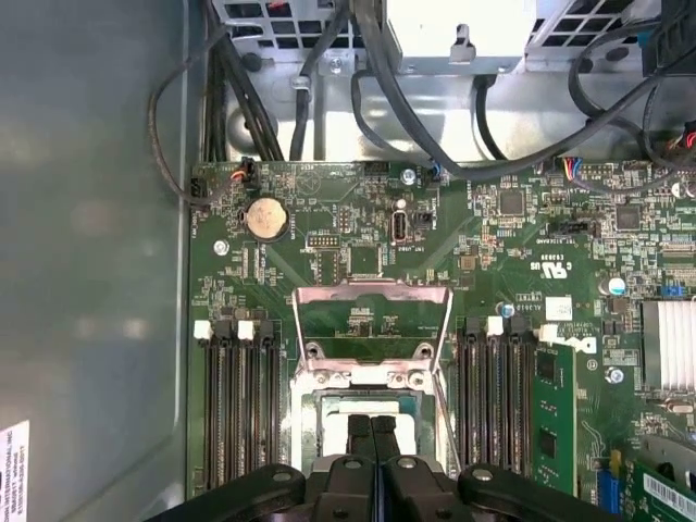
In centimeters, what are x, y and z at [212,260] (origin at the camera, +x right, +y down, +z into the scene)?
(-6.7, -0.3, 21.8)

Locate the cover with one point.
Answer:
(372, 294)

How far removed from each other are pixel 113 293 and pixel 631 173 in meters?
0.242

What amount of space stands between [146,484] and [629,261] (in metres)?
0.245

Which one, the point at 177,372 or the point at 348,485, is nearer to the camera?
the point at 348,485

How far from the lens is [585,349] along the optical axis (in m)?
0.211

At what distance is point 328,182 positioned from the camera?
21.9cm

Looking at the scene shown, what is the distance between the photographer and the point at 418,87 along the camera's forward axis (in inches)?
9.24

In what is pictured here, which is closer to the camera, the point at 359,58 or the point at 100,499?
the point at 100,499

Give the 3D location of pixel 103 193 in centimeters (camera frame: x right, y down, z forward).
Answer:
(-8.2, -2.5, 14.6)

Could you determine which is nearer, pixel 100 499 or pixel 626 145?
pixel 100 499

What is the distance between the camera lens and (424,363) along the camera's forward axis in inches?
8.22

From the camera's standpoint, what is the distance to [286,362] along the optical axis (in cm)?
21.4

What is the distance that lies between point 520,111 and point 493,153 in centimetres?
3.2

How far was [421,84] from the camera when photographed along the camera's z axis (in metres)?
0.235

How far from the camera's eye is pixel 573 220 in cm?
21.5

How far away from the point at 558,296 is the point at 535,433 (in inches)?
2.62

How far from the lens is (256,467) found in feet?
0.686

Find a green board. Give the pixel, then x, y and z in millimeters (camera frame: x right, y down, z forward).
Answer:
[327, 207], at (-9, -30, 218)
